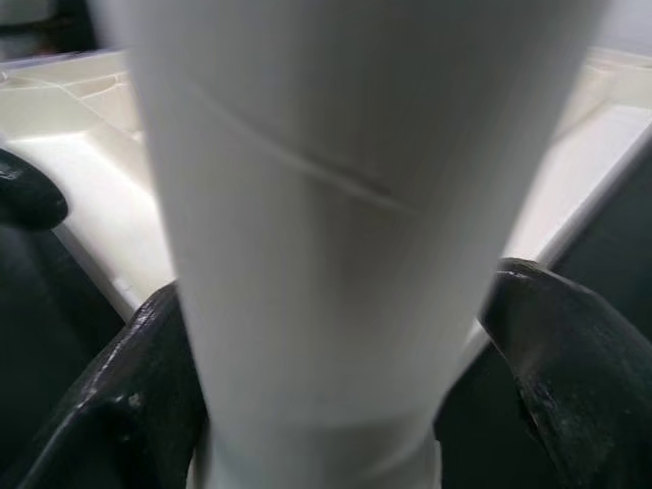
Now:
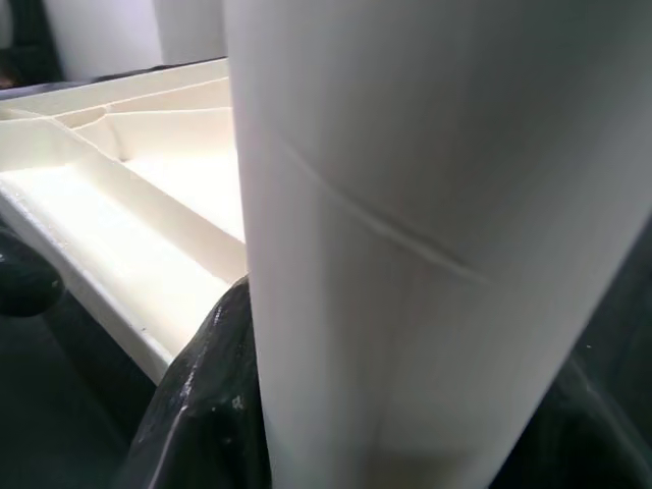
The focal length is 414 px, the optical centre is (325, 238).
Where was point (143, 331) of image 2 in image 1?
[119, 285]
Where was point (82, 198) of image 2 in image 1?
[89, 162]
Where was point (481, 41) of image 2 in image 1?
out of view
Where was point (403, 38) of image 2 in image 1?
out of view
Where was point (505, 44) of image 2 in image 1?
out of view
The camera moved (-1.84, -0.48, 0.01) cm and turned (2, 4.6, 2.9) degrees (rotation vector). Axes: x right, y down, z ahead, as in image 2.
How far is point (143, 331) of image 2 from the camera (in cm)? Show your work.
Match in image 1: (119, 285)
Lens distortion: small
Corrected for the turn = (119, 285) rotated by (-2, -4.6, -2.9) degrees = (78, 314)
Shift in x = 78 - 143 = -65 px
Pixels from centre = 78 - 325 = -247 px
Depth = (focal length * move right - pixels from centre * move ahead) / shift = (414 * (-1.84) - (-247) * 0.01) / (-65) = (-761.76 - (-2.47)) / (-65) = -759.29 / (-65) = 11.7 cm
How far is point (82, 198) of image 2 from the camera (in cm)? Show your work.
Match in image 1: (89, 162)
Lens distortion: small
Corrected for the turn = (89, 162) rotated by (-2, -4.6, -2.9) degrees = (41, 187)
Shift in x = 41 - 82 = -41 px
Pixels from centre = 41 - 325 = -284 px
Depth = (focal length * move right - pixels from centre * move ahead) / shift = (414 * (-1.84) - (-284) * 0.01) / (-41) = (-761.76 - (-2.84)) / (-41) = -758.92 / (-41) = 18.5 cm
